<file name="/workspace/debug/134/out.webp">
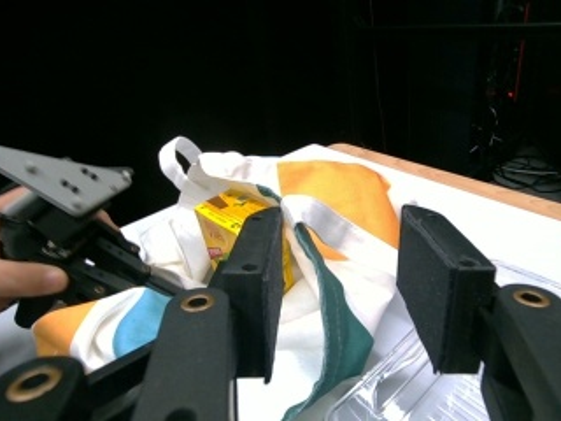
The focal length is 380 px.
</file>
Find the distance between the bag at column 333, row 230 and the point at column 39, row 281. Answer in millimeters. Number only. 197
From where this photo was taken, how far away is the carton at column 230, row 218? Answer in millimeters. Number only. 283
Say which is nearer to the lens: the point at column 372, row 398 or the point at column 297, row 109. point at column 372, row 398
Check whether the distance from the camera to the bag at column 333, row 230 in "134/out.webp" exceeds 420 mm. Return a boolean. False
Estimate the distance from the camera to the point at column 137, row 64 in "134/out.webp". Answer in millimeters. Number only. 1027
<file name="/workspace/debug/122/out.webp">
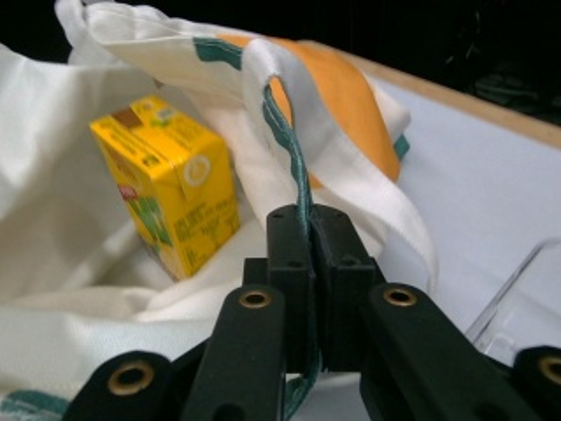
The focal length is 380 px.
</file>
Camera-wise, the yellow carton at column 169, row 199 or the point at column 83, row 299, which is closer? yellow carton at column 169, row 199
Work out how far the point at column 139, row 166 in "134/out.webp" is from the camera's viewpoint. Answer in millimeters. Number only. 1102
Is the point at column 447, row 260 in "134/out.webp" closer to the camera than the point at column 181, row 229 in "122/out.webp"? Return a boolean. True
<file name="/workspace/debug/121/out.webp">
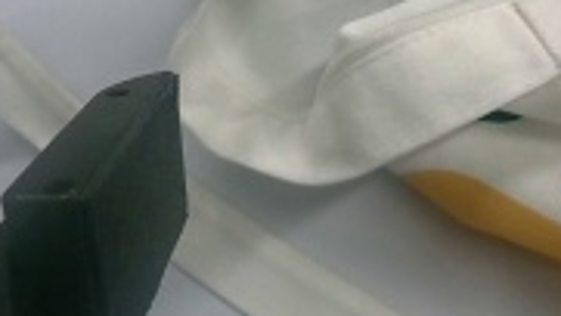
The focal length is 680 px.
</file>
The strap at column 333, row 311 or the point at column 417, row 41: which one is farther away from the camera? strap at column 333, row 311
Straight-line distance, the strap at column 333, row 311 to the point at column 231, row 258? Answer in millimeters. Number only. 35
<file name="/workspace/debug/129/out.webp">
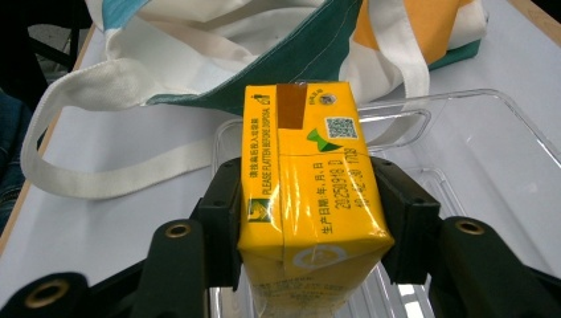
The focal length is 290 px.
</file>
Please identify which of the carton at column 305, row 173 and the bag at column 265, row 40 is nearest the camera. carton
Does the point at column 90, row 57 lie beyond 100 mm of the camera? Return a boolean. True
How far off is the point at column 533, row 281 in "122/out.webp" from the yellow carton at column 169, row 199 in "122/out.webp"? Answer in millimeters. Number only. 222
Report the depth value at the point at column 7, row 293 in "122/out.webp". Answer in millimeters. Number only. 207
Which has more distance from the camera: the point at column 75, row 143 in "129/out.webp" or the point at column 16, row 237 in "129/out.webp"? point at column 75, row 143 in "129/out.webp"
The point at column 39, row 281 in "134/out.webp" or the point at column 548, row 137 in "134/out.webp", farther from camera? point at column 548, row 137 in "134/out.webp"
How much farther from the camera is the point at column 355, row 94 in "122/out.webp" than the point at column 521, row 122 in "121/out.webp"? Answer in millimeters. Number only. 45
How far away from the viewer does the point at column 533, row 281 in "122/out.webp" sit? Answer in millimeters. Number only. 236
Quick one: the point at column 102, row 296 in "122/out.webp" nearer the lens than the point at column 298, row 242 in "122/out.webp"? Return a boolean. False
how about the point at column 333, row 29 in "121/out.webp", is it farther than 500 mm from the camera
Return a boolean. False
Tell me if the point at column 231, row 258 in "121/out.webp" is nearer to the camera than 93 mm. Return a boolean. False
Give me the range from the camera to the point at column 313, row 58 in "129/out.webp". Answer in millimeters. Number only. 168
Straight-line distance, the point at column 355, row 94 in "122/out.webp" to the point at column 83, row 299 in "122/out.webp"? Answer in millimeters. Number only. 204
